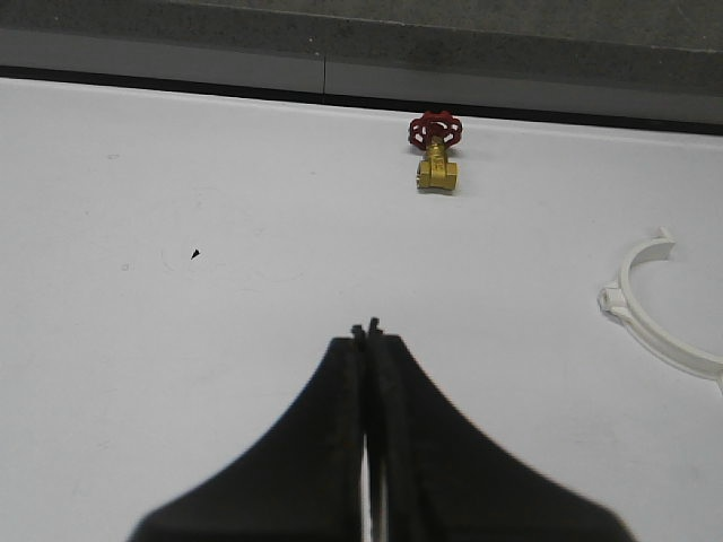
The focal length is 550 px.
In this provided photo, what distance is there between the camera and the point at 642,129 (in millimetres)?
605

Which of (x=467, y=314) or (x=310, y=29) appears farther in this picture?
(x=310, y=29)

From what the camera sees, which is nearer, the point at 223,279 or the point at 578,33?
the point at 223,279

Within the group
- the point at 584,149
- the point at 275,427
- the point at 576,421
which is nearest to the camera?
the point at 275,427

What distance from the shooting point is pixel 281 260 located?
438 millimetres

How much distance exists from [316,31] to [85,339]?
1.126ft

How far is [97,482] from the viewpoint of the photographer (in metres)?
0.313

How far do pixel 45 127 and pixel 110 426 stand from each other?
0.330 metres

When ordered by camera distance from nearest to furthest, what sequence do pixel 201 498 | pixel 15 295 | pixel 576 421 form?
pixel 201 498 < pixel 576 421 < pixel 15 295

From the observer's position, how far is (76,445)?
0.326 metres

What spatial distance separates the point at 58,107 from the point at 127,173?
0.131m

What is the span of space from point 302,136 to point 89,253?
226mm

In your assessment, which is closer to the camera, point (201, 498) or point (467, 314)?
point (201, 498)

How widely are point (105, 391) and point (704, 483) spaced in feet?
1.221

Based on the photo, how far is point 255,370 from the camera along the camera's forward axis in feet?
1.211

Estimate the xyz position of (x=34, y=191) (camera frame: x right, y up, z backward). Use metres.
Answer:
(-0.276, 0.046, -0.471)

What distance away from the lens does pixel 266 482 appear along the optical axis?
0.067 metres

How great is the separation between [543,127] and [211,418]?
446 mm

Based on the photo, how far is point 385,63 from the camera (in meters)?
0.559

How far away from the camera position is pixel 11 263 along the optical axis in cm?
41.6

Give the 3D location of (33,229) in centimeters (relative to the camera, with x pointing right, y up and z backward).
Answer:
(-25.9, 1.3, -44.0)

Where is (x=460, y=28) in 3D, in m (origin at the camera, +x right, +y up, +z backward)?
(0.092, 0.204, -0.524)

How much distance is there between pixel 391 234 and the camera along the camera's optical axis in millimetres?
468
